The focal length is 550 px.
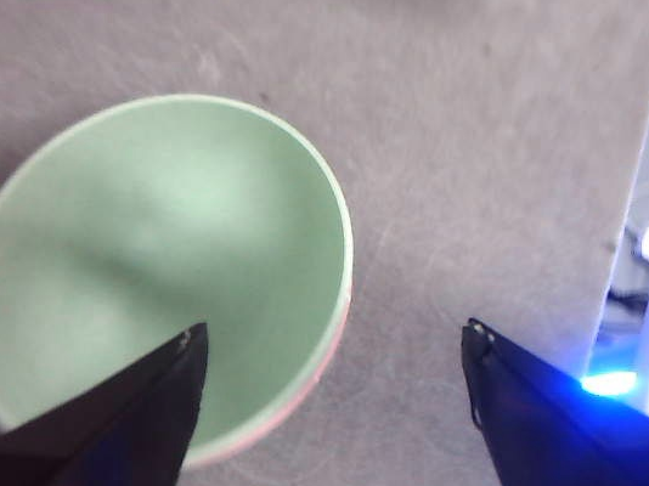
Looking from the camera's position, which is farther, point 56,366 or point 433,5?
point 433,5

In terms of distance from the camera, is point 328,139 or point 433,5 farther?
point 433,5

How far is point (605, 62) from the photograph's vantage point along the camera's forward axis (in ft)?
1.256

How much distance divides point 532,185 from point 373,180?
4.02 inches

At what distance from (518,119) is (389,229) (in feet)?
0.392

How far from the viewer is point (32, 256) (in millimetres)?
265

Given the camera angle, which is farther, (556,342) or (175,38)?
(175,38)

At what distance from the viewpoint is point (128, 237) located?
0.964 feet

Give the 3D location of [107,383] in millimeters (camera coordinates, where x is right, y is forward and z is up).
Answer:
(-32, 84, -21)

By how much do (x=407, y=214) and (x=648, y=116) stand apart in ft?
0.608

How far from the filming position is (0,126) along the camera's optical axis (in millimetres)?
353

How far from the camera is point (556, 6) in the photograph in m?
0.396

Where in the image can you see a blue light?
[608,383]

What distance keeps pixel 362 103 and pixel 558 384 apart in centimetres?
30.5

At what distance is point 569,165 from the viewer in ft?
1.165

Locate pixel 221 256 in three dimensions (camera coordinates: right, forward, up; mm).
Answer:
(-54, 289, -7)

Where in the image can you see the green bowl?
(157,270)

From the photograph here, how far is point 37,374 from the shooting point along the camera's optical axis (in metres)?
0.244

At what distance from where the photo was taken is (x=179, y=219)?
29.7cm
